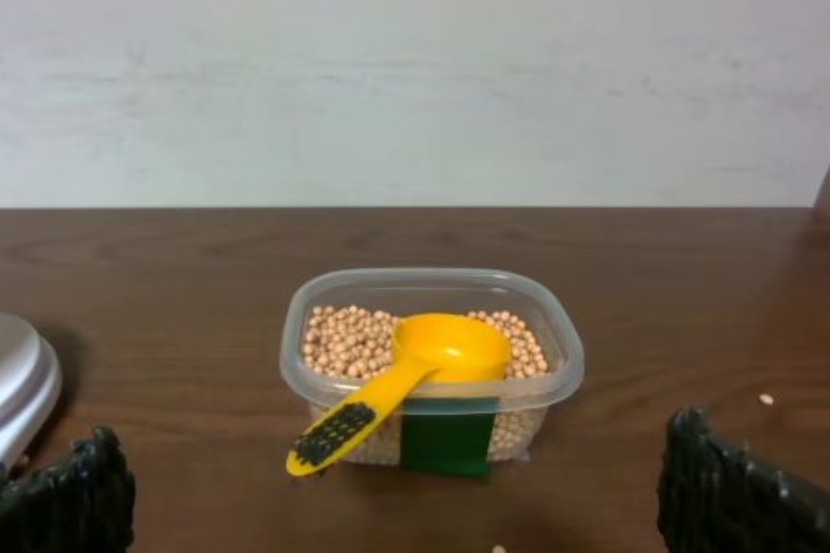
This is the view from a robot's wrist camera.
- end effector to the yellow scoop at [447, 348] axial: 0.19 m
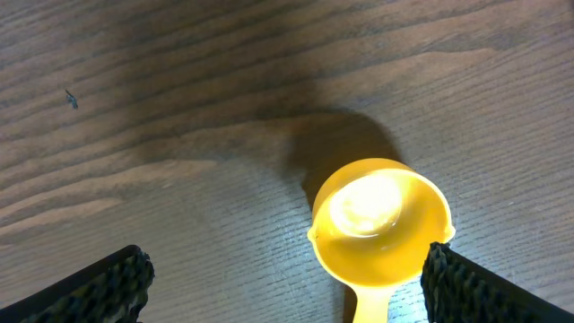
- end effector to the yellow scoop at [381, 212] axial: 0.06 m
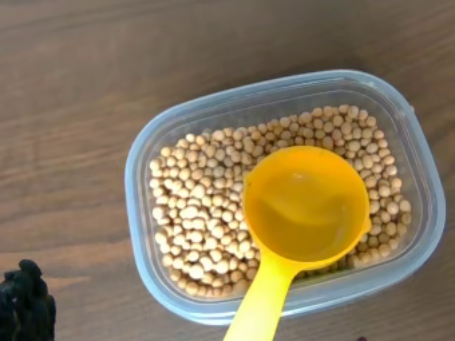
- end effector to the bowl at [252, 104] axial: 0.16 m
